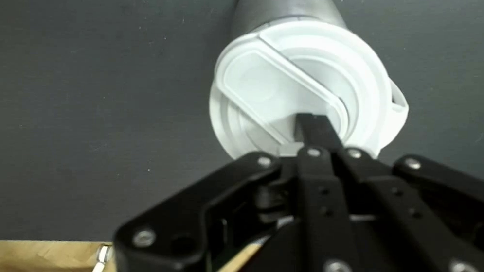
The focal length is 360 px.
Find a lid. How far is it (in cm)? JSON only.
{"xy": [298, 67], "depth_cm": 16.4}
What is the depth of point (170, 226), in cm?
8.9
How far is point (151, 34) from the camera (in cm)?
40.3
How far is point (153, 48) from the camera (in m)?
0.41
